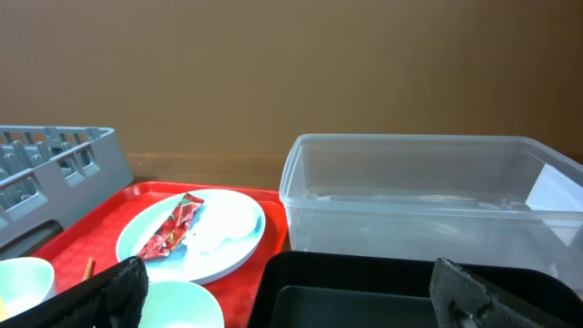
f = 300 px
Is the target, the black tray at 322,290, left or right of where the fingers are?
right
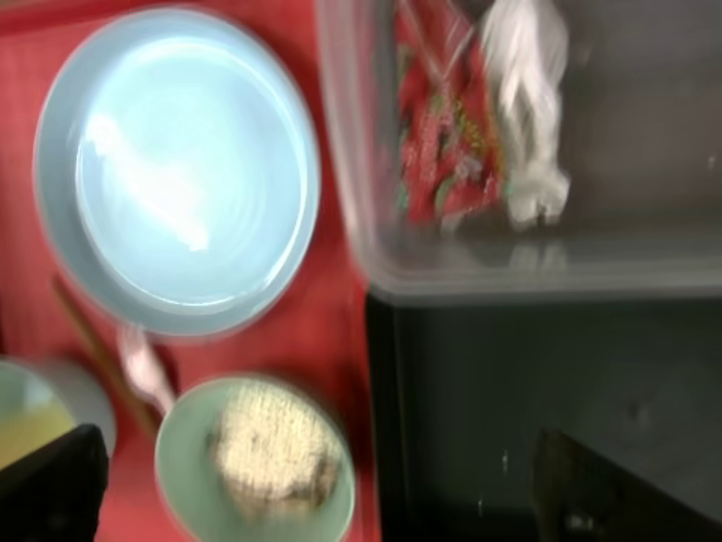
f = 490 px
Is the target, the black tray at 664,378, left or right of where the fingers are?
right
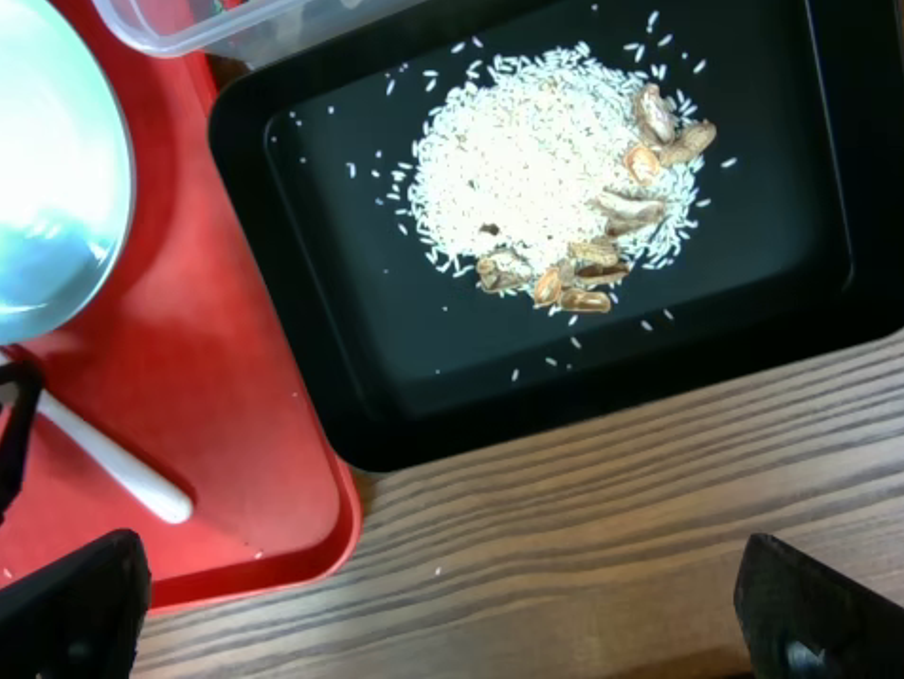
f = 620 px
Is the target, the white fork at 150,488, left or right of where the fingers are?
left
